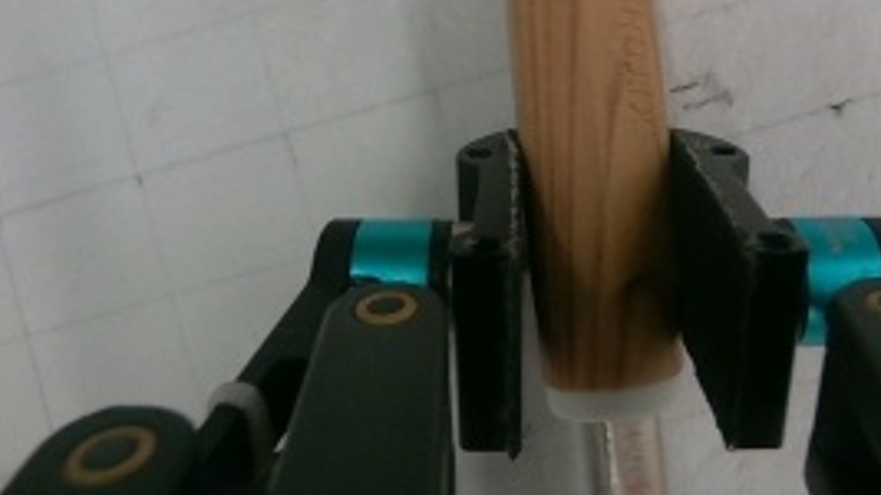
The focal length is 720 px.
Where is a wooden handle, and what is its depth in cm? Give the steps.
Pixel: (585, 67)
Opposite edges: (515, 83), (663, 69)
Size in pixels = √((663 - 515)² + (83 - 69)²) = 149 px
Real size ≈ 1.8 cm
Depth = focal length · real size / size in pixels = 720 · 1.8 / 149 = 8.7 cm
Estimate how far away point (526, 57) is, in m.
0.092
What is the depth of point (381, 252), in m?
0.073
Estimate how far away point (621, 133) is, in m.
0.083
